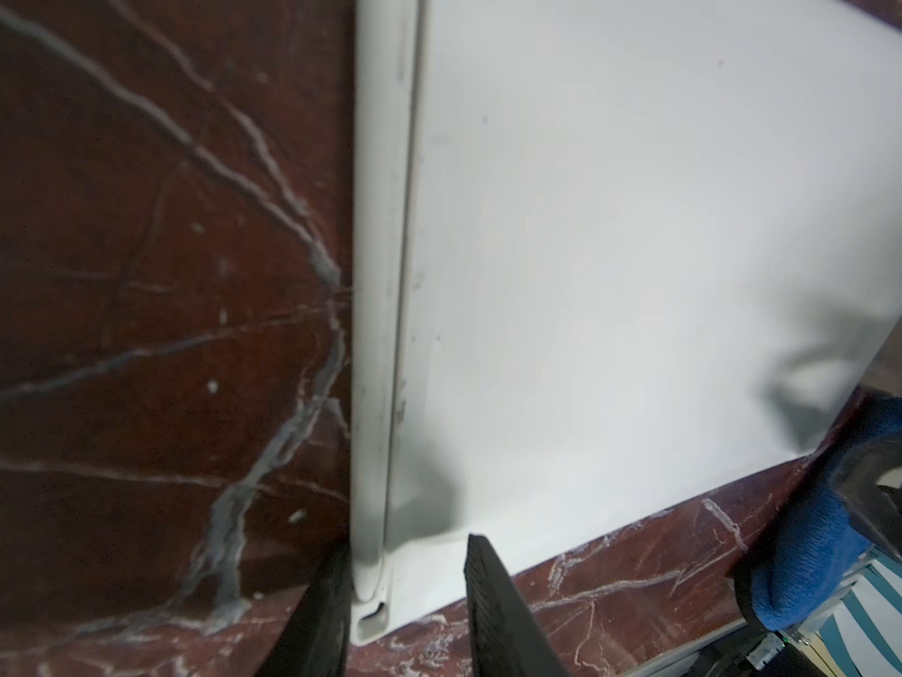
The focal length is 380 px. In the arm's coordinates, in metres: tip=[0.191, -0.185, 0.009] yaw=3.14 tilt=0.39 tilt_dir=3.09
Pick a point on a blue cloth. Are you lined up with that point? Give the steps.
Blue cloth: pixel (821, 546)
Going straight down, the gripper lands at: (401, 534)
Gap right in the picture ≈ 0.244 m
Gap up in the picture ≈ -0.111 m
Picture right, in the arm's axes = (cos(yaw), sin(yaw)) = (cos(3.14), sin(3.14)) = (-1.000, 0.002)
Picture up, in the arm's axes = (-sin(yaw), cos(yaw)) = (-0.002, -1.000)
Move = gap right × picture right + gap up × picture up = 0.244 × (-1.000, 0.002) + (-0.111) × (-0.002, -1.000) = (-0.244, 0.111) m
Goal = tip + move = (0.191, -0.185) + (-0.244, 0.111) = (-0.053, -0.074) m
Distance to move = √((-0.244)² + 0.111²) = 0.268 m
Lined up (within 0.02 m)? 0.268 ≥ 0.02, so no
